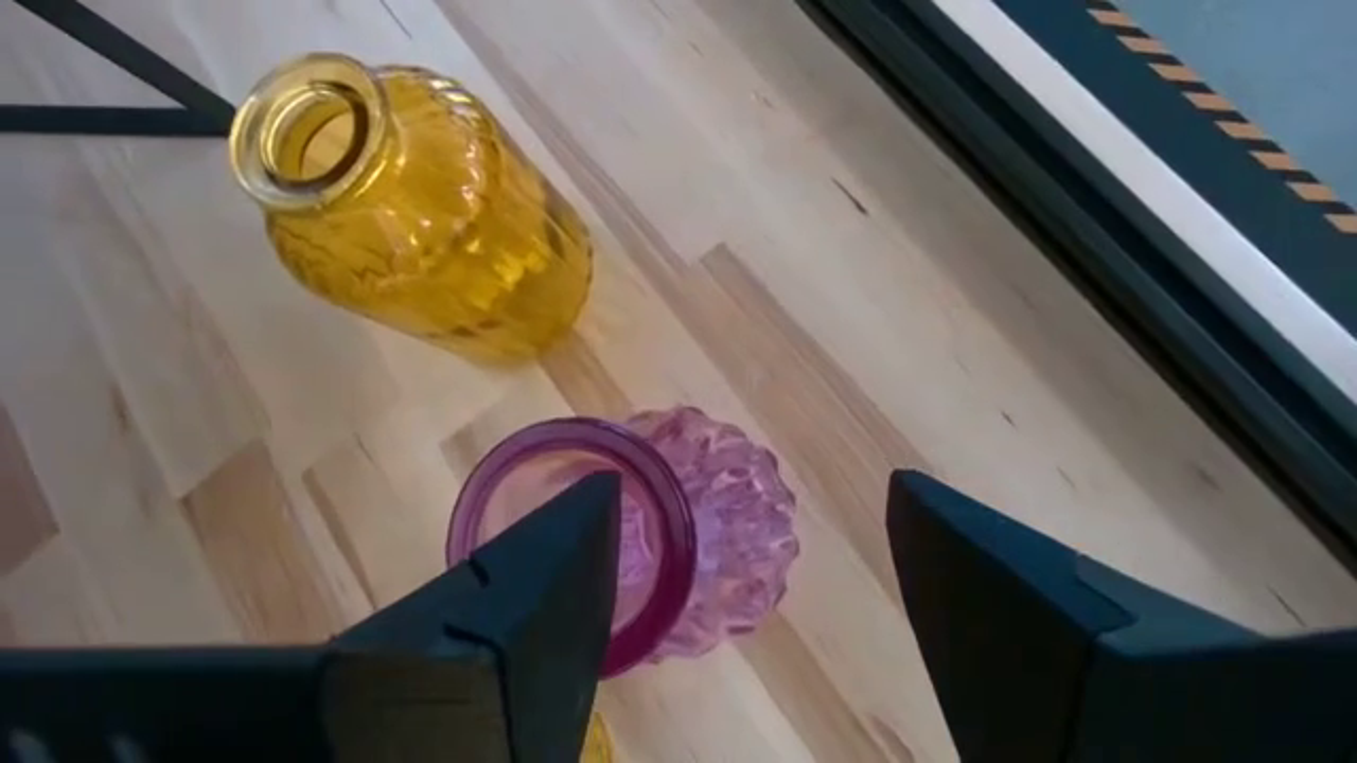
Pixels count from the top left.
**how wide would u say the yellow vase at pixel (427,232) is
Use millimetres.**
56

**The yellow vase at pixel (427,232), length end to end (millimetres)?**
99

